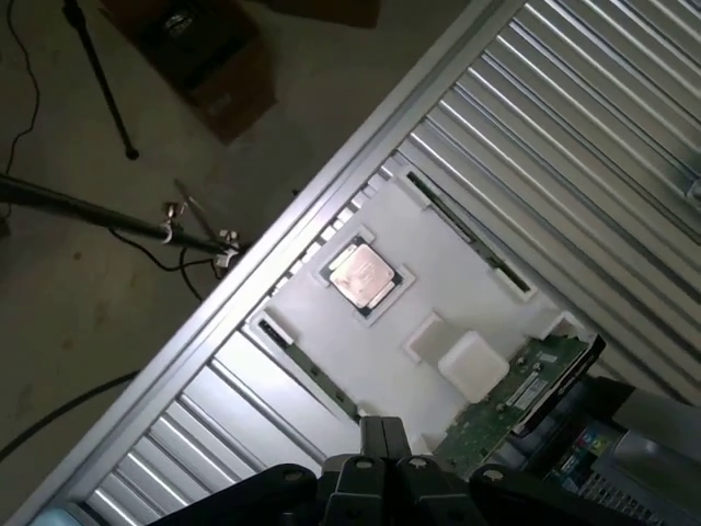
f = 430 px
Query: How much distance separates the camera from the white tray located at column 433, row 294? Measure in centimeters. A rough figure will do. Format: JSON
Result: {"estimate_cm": 36}
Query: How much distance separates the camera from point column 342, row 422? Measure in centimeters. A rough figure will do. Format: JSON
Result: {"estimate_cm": 36}
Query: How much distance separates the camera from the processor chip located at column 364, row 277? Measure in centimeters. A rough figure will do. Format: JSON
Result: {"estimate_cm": 35}
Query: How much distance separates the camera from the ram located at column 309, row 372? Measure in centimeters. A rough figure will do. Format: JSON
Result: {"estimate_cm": 34}
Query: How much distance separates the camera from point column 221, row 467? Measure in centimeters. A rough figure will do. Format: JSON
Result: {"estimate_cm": 36}
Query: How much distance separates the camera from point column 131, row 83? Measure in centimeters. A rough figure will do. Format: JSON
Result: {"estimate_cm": 126}
